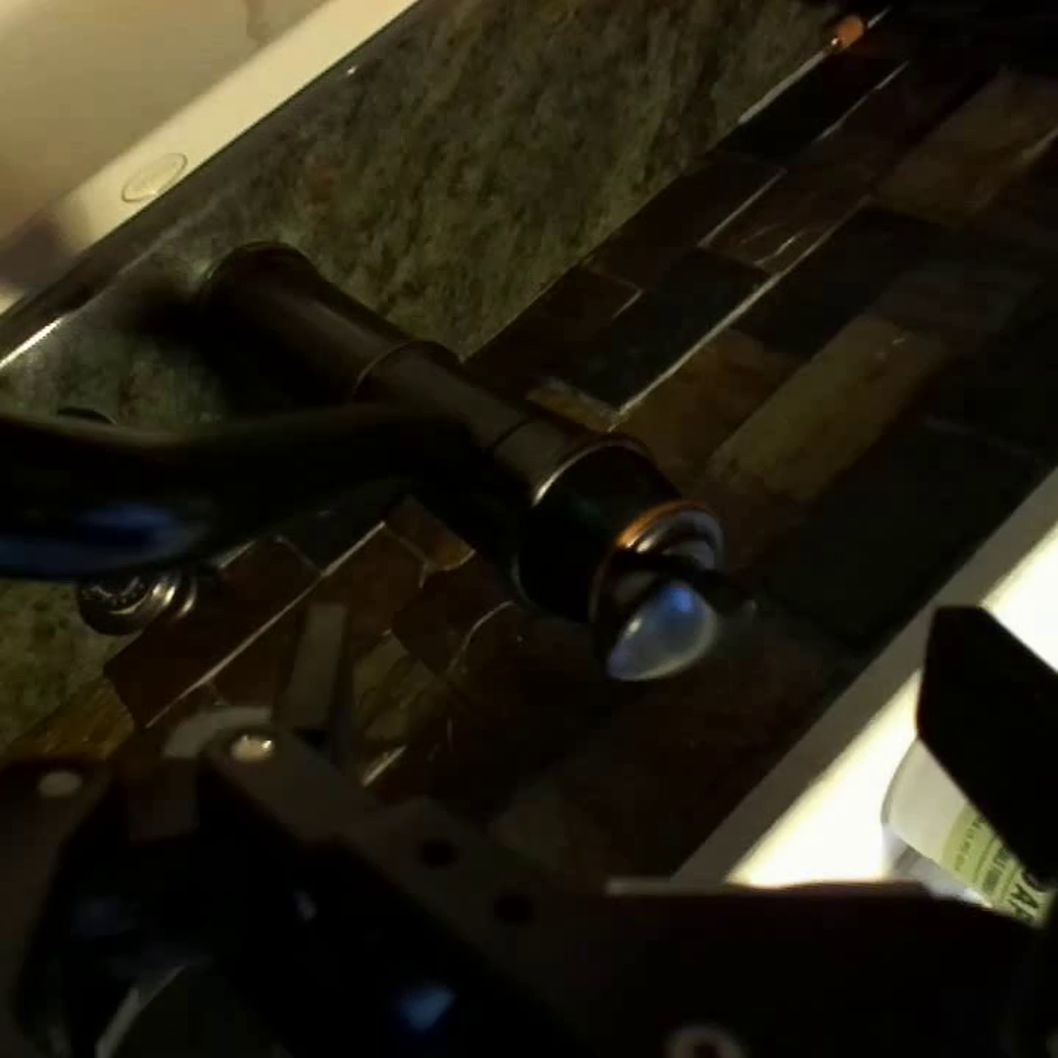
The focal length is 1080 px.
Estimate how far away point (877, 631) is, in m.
0.35
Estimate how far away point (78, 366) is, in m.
0.41
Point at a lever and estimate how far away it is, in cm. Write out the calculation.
Pixel: (657, 632)
Opposite edges: (621, 681), (703, 599)
Size in the image = sqrt((703 - 621)**2 + (681 - 599)**2) = 116 px
Real size ~ 3.1 cm
Distance from the camera = focal length * real size / size in the image = 1080 * 3.1 / 116 = 28.9 cm
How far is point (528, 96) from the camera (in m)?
0.47
